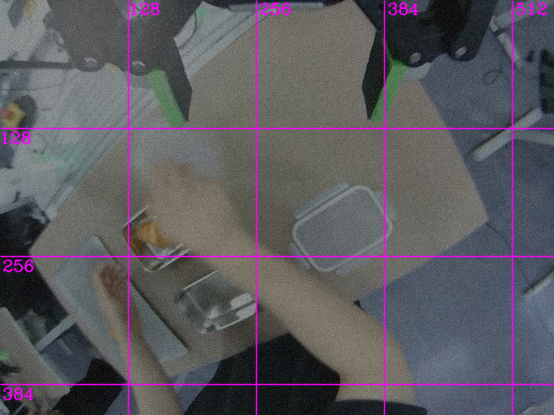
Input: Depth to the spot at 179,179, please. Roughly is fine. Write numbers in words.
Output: Sixteen inches.
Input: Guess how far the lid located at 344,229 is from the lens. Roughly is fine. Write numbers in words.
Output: Twenty-four inches.
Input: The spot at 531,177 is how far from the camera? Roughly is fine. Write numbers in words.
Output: Fifty-one inches.
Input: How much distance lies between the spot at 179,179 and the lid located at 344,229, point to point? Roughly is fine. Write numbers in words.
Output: Fourteen inches.
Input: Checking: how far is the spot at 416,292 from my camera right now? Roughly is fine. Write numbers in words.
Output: Sixty-three inches.
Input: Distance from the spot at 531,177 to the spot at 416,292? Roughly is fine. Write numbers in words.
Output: Thirty-six inches.
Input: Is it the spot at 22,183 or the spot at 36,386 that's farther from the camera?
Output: The spot at 36,386.
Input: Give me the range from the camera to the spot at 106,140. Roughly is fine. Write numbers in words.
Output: Thirty-two inches.
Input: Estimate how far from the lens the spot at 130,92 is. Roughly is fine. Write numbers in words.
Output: Thirty inches.
